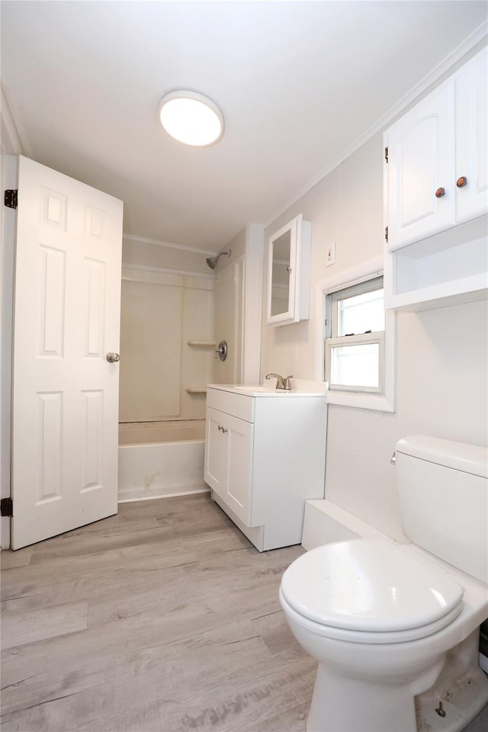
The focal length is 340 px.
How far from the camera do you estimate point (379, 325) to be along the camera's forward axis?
5.33ft

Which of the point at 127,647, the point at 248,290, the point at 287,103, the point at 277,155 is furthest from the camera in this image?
the point at 248,290

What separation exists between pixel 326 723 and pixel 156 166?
2479 millimetres

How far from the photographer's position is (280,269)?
2332 mm

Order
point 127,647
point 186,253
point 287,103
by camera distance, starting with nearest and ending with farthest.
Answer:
1. point 127,647
2. point 287,103
3. point 186,253

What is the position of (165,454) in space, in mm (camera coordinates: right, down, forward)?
(-587, 655, 2506)

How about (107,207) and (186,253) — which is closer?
(107,207)

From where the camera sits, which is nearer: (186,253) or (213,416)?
(213,416)

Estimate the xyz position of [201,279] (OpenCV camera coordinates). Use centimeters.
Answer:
(-43, -88, 344)

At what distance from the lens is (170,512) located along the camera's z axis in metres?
2.22

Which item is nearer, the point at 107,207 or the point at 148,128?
the point at 148,128

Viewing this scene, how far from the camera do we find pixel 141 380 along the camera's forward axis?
3.20 m

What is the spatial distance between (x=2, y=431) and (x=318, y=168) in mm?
2210

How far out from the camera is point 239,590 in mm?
1442

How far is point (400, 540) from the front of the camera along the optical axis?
141 cm

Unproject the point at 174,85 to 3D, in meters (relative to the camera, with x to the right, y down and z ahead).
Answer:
(-0.29, -1.18, 1.42)

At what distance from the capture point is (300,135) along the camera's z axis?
1.69m

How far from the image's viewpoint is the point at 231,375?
2.97 meters

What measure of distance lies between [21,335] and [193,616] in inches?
59.3

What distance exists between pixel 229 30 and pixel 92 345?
1.59 m

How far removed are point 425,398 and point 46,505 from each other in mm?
1949

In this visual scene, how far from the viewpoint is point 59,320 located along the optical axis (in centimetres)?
186

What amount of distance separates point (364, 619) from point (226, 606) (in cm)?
79
